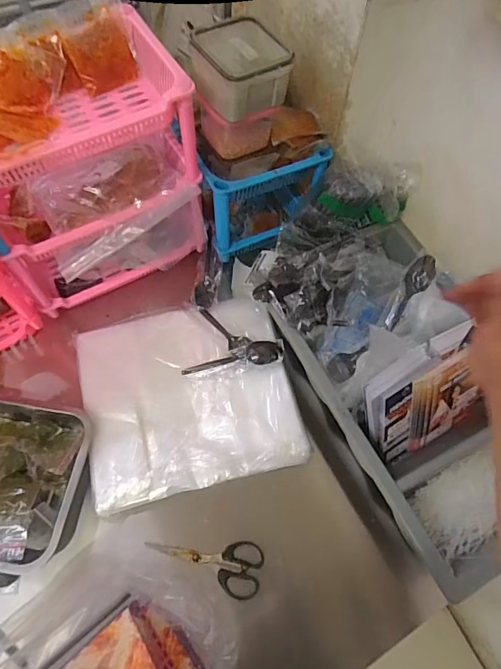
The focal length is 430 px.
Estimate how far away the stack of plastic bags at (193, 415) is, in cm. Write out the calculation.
Edge pixels: (89, 457), (295, 400)
True span ~ 32.5 cm
Span in pixels = sqrt((295 - 89)**2 + (457 - 400)**2) = 214 px
Distance from the camera = focal length * true span / span in pixels = 430 * 32.5 / 214 = 65.3 cm
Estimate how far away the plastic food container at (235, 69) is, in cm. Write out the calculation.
Edge pixels: (189, 59), (293, 59)
True span ~ 13.4 cm
Span in pixels = 293 - 189 = 104 px
Distance from the camera = focal length * true span / span in pixels = 430 * 13.4 / 104 = 55.4 cm
